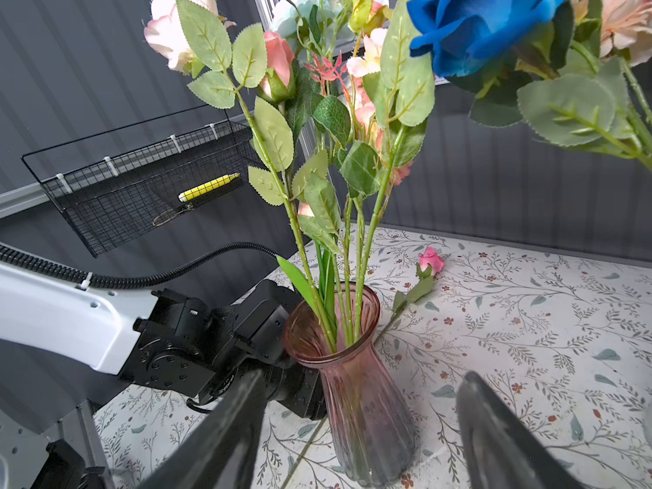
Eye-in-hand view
Operator: Using column numbers that increase to the right, is the column of the pink vase the smaller number compared with the deep blue rose near (477, 10)?
Robot: yes
Operator: With x set to the pink rose near (276, 88)'s center column, would img[:, x:] contain the deep blue rose near (477, 10)'s center?
Robot: yes
Operator: If pixels are streamed from the bottom row upward, does the pink vase arrive after the deep blue rose near (477, 10)?
Robot: no
